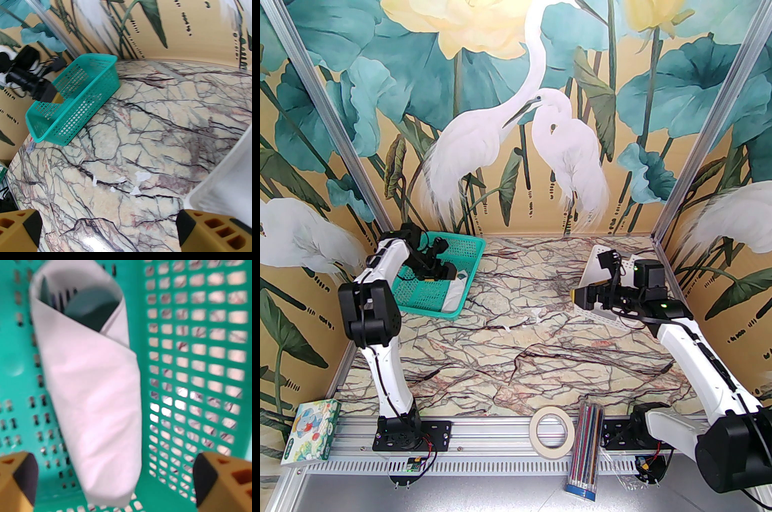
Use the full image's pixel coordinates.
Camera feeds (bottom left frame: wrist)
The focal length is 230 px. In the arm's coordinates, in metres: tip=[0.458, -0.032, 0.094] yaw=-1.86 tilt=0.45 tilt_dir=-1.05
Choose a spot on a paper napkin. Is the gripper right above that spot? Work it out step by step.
Paper napkin: at (88, 391)
Spot straight below the gripper: (76, 409)
Gap right in the image ≈ 0.009 m
Gap up in the image ≈ 0.013 m
Image right, in the arm's axes = (cos(yaw), sin(yaw)) = (cos(-1.86), sin(-1.86)) = (-0.285, -0.958)
Image up, in the arm's axes = (-sin(yaw), cos(yaw)) = (0.958, -0.285)
Move = gap right × image right + gap up × image up = 0.009 × (-0.285, -0.958) + 0.013 × (0.958, -0.285) = (0.010, -0.012) m
Goal = tip + move = (0.458, -0.032) + (0.010, -0.012) = (0.468, -0.044) m
Distance to move = √(0.010² + (-0.012)²) = 0.016 m
Lined up (within 0.02 m)? 0.016 < 0.02, so yes
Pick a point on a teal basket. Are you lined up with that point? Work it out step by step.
Teal basket: at (200, 289)
Spot straight below the gripper: (76, 409)
Gap right in the image ≈ 0.065 m
Gap up in the image ≈ 0.078 m
Image right, in the arm's axes = (cos(yaw), sin(yaw)) = (cos(-1.86), sin(-1.86)) = (-0.285, -0.958)
Image up, in the arm's axes = (-sin(yaw), cos(yaw)) = (0.958, -0.285)
Move = gap right × image right + gap up × image up = 0.065 × (-0.285, -0.958) + 0.078 × (0.958, -0.285) = (0.056, -0.084) m
Goal = tip + move = (0.458, -0.032) + (0.056, -0.084) = (0.514, -0.116) m
Distance to move = √(0.056² + (-0.084)²) = 0.101 m
Lined up (within 0.02 m)? 0.101 ≥ 0.02, so no
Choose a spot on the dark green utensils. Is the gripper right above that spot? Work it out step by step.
Dark green utensils: at (90, 306)
Spot straight below the gripper: (76, 409)
Gap right in the image ≈ 0.012 m
Gap up in the image ≈ 0.067 m
Image right, in the arm's axes = (cos(yaw), sin(yaw)) = (cos(-1.86), sin(-1.86)) = (-0.285, -0.958)
Image up, in the arm's axes = (-sin(yaw), cos(yaw)) = (0.958, -0.285)
Move = gap right × image right + gap up × image up = 0.012 × (-0.285, -0.958) + 0.067 × (0.958, -0.285) = (0.061, -0.031) m
Goal = tip + move = (0.458, -0.032) + (0.061, -0.031) = (0.519, -0.063) m
Distance to move = √(0.061² + (-0.031)²) = 0.068 m
Lined up (within 0.02 m)? 0.068 ≥ 0.02, so no
